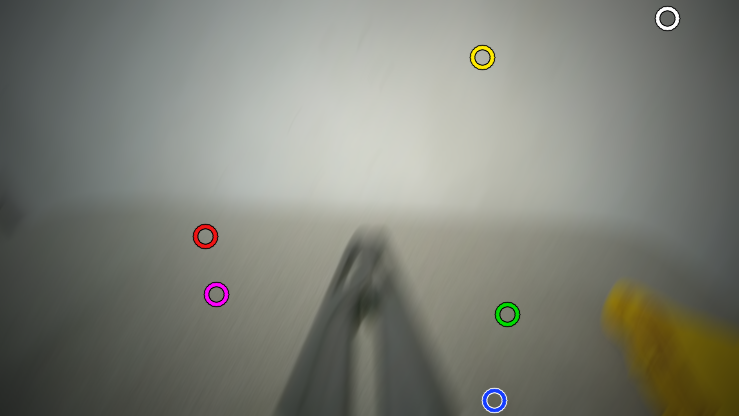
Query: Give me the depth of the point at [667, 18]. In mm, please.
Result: About 366 millimeters.
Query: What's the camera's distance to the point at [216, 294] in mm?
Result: About 284 millimeters.
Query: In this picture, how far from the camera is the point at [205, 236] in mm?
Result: About 388 millimeters.
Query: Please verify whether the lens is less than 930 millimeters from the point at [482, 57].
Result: Yes.
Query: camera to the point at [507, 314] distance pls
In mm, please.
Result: About 251 millimeters.
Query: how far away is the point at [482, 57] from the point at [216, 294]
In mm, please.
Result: About 484 millimeters.
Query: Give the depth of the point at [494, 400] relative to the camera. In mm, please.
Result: About 190 millimeters.
